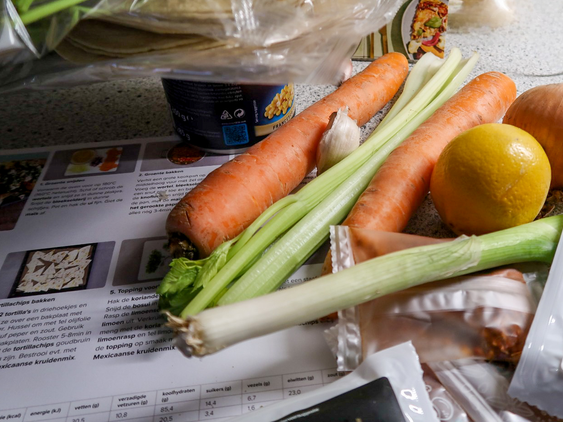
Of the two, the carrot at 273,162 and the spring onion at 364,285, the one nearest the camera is the spring onion.
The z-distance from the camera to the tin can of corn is 0.368 m.
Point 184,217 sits 0.308 m from the camera.
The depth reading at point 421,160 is 0.351 m.
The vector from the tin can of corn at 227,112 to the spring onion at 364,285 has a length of 0.162 m.
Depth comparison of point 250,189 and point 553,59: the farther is point 553,59.
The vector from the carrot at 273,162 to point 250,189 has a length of 0.025 m.
